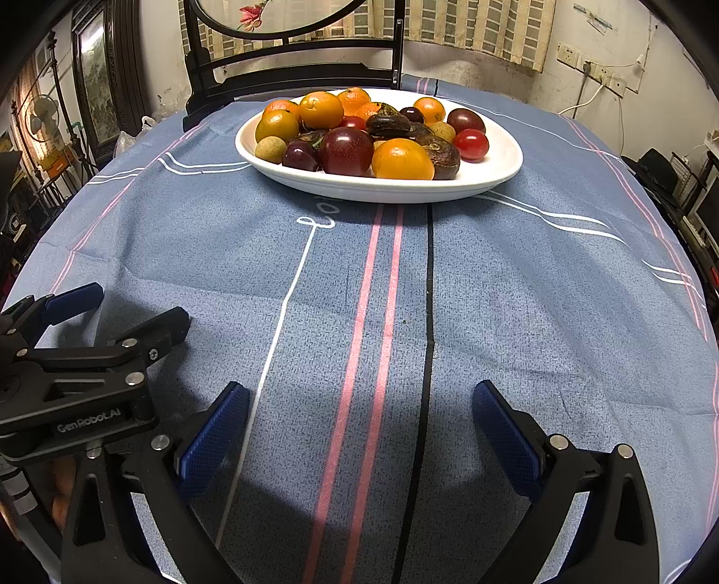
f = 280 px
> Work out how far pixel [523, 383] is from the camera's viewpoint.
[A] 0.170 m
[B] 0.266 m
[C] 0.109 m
C
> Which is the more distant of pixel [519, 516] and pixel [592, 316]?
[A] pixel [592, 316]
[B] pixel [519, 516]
A
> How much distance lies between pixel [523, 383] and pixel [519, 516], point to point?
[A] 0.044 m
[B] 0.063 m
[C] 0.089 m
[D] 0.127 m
B
